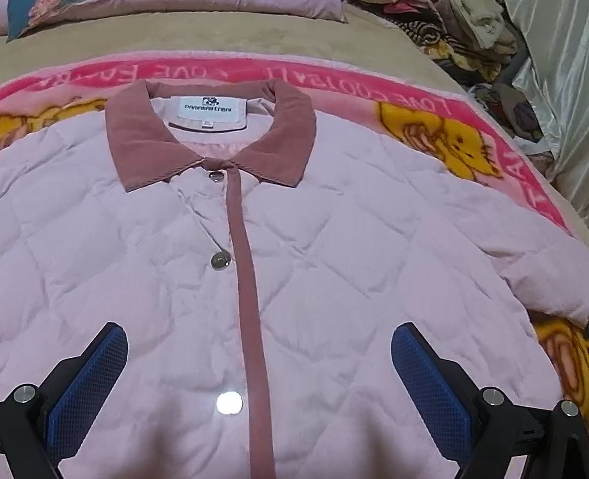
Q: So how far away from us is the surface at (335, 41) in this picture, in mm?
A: 745 mm
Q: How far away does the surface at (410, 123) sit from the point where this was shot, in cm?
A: 45 cm
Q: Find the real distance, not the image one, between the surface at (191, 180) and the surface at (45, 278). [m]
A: 0.14 m
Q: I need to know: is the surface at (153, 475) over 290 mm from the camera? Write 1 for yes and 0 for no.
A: 0
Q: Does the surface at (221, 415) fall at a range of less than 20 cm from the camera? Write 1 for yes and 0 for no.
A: 1
